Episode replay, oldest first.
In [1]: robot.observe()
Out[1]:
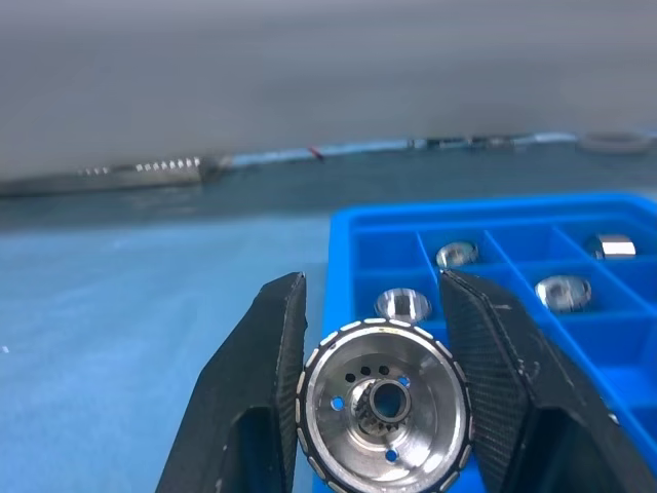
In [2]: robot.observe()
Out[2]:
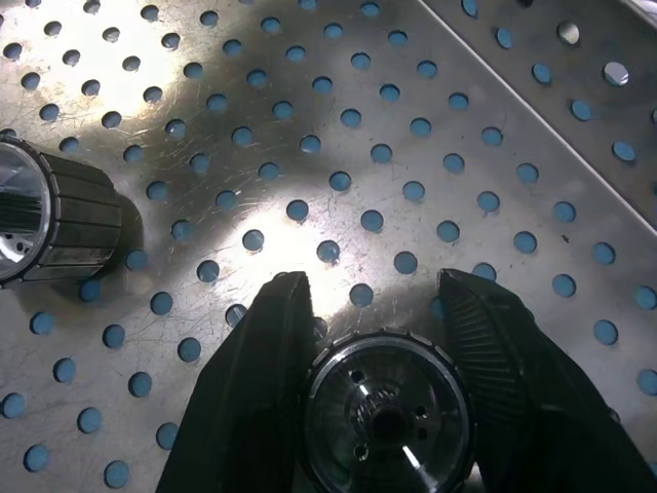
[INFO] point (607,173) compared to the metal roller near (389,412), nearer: the metal roller near (389,412)
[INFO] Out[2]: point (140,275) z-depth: 11.5 cm
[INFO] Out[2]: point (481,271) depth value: 11.4 cm
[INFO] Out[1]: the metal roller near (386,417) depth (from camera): 8.7 cm
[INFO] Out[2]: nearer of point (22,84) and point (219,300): point (219,300)
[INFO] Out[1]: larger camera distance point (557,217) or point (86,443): point (557,217)
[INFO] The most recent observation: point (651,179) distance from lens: 11.8 cm
